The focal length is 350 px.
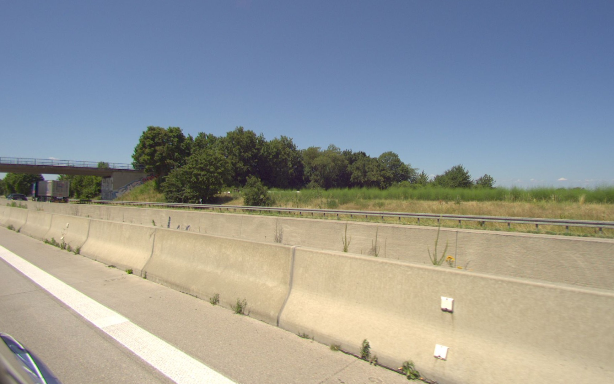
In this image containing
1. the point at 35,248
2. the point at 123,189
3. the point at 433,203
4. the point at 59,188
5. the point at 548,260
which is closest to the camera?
the point at 548,260

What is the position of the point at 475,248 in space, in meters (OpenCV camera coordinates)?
(2.27, 0.74, 4.75)

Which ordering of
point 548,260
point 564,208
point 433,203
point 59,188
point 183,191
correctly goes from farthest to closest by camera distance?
1. point 59,188
2. point 183,191
3. point 433,203
4. point 564,208
5. point 548,260

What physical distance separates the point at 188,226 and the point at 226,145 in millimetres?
64390

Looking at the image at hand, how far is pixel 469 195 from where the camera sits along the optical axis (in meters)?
32.3

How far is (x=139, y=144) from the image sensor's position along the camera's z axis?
7711 centimetres

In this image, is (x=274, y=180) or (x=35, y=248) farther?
(x=274, y=180)

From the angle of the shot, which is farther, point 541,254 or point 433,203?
point 433,203

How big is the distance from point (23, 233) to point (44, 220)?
1865 millimetres

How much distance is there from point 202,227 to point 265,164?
65522mm

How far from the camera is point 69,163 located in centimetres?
6455

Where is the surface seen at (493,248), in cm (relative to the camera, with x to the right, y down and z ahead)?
(246, 72, 464)

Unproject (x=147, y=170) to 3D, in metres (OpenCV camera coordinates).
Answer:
(-28.59, -3.76, 64.28)

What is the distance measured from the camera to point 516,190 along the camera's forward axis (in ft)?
96.7

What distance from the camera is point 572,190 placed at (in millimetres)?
26680

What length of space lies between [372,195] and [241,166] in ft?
124

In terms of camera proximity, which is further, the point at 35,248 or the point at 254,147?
the point at 254,147

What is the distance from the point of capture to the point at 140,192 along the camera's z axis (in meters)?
65.5

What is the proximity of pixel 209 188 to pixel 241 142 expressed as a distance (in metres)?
20.6

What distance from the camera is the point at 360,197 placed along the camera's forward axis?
40.8m

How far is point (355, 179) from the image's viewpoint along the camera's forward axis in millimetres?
72855

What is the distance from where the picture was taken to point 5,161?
6068cm

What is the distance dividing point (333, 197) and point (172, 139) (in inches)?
1476
